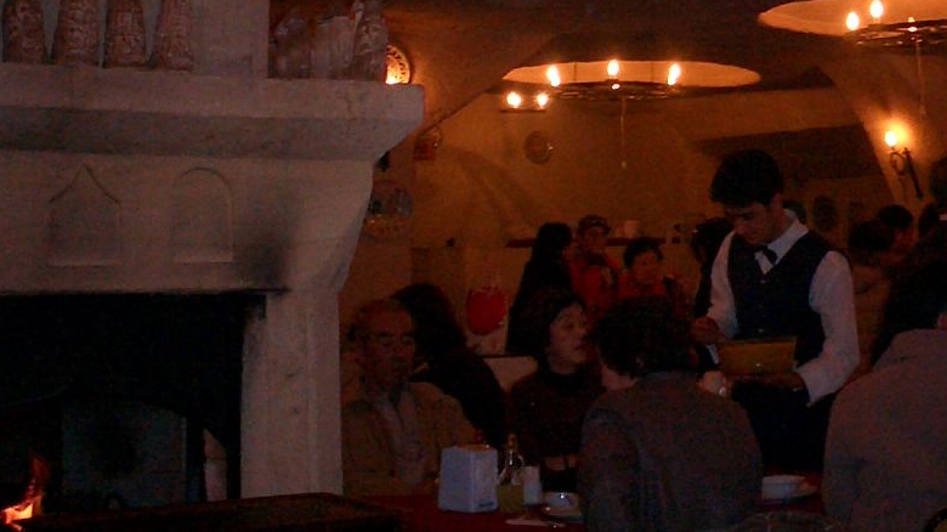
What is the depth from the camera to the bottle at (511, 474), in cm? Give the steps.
Opposite edges: (511, 434), (511, 513)
Actual size across the line of sight ~ 18.7 cm
Size in the image = 513 - 434 = 79 px
Focal length ~ 1660 px
Distance = focal length * actual size / size in the image = 1660 * 18.7 / 79 = 392.9 cm
